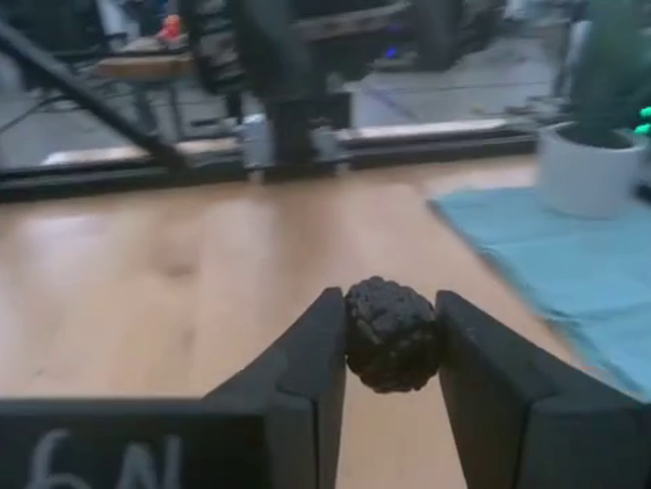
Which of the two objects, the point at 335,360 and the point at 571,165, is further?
the point at 571,165

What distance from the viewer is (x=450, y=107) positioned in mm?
3686

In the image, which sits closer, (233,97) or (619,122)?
(233,97)

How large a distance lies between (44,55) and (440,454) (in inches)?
20.77

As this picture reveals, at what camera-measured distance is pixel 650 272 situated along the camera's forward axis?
0.349 meters

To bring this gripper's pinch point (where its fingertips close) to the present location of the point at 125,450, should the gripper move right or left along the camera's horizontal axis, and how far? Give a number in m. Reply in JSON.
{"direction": "left", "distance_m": 0.034}

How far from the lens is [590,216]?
1.426 ft

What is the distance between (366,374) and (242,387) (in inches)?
1.64

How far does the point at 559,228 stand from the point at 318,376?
423mm

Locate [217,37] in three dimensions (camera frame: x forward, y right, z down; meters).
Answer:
(0.252, -0.060, -0.117)

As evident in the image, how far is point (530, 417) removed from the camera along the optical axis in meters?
0.056

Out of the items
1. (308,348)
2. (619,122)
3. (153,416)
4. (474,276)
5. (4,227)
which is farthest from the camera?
(4,227)

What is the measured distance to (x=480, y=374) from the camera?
0.237 feet

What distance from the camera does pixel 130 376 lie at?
0.278 meters

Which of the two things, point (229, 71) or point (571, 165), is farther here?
point (571, 165)

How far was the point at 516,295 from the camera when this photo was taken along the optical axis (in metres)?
0.333

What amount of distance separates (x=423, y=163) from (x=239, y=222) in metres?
0.274

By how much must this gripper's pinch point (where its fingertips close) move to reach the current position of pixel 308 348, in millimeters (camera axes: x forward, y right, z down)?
(-34, -20, -1)

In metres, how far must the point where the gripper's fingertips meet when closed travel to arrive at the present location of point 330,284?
0.248

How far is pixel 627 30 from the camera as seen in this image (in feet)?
1.156

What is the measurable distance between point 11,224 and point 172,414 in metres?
0.536

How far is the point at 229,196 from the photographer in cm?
51.6

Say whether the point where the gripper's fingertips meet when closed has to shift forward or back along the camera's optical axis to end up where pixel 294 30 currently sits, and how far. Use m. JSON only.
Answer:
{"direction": "forward", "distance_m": 0.130}

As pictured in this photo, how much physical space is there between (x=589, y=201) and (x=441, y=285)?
20.6 cm

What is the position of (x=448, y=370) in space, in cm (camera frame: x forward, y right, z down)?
(9.1, 2.6, 2.6)

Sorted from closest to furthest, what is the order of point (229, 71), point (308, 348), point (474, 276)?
point (308, 348) < point (229, 71) < point (474, 276)

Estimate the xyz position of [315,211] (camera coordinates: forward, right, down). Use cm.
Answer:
(47.6, -1.0, -3.6)
